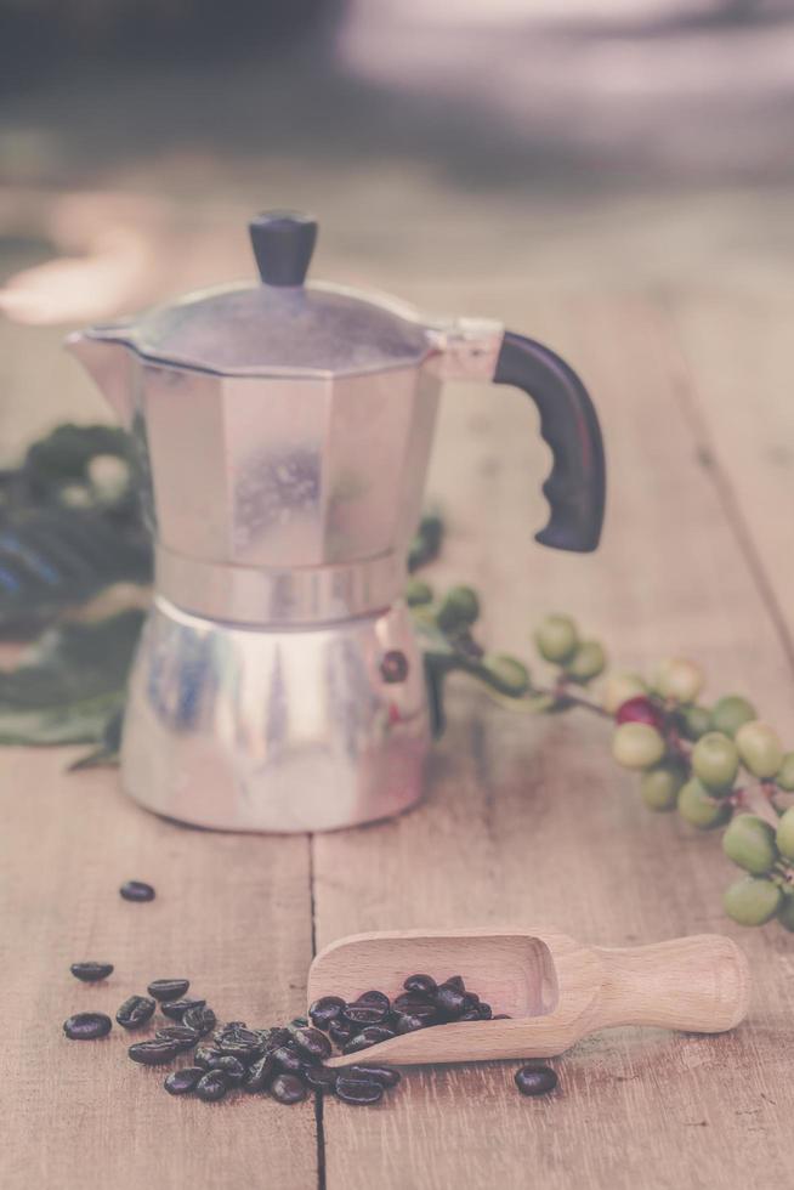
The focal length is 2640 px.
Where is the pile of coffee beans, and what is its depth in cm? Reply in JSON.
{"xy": [289, 1043], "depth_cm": 60.6}
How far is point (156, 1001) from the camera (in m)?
0.63
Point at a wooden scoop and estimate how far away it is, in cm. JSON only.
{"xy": [538, 989], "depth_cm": 61.7}
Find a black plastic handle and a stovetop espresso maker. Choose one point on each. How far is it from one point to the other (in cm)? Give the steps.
Black plastic handle: at (563, 442), depth ~ 68.3 cm
Stovetop espresso maker: at (301, 532), depth ~ 68.2 cm
Difference in the image plane ~ 7.2 cm
Depth difference = 68.3 - 68.2 = 0.1 cm
Straight-line distance = sqrt(difference in the image plane**2 + depth difference**2) = sqrt(7.2**2 + 0.1**2) = 7.2 cm
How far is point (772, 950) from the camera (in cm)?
65.4
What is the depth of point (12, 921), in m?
0.66
